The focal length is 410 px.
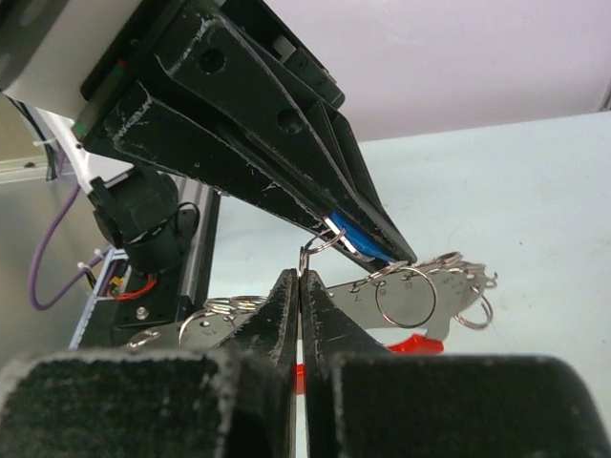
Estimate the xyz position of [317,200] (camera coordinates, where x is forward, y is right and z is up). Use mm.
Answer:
(153, 4, 10)

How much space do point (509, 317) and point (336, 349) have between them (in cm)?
41.1

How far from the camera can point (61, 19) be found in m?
0.109

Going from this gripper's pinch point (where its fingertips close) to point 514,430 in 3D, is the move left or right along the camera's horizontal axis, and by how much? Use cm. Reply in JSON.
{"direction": "right", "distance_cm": 1.7}

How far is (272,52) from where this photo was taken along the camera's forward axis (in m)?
0.160

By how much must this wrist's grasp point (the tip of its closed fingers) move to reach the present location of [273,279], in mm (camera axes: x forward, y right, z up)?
(352, -37, -43)

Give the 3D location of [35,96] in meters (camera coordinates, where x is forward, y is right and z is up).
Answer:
(0.121, -0.081, 0.039)

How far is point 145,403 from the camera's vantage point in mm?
31

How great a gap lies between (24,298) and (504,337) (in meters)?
0.575

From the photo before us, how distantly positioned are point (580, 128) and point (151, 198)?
0.660 m

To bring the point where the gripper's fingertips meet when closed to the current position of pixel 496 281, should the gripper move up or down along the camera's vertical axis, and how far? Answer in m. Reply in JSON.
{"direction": "down", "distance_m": 0.041}

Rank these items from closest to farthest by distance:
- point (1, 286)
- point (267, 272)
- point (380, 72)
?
point (267, 272) → point (1, 286) → point (380, 72)

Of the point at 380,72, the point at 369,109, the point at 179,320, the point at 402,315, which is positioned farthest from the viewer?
the point at 369,109

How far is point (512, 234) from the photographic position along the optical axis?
0.510 meters

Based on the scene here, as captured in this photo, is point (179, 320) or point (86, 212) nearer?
point (179, 320)

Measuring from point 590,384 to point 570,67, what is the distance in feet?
1.868

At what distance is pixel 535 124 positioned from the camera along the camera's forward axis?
0.680 metres

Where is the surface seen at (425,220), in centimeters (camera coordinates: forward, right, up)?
(54.4, 15.8, 1.1)

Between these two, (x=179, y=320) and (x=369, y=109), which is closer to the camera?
(x=179, y=320)

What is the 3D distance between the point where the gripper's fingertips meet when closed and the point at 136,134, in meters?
0.072

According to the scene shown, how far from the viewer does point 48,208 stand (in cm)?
66.6

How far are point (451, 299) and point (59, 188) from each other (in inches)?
28.87

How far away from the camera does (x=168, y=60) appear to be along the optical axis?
11.4 centimetres

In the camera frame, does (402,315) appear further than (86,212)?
No

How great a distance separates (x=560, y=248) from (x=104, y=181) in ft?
1.695

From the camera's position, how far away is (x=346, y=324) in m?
0.091

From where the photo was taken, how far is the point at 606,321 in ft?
1.348
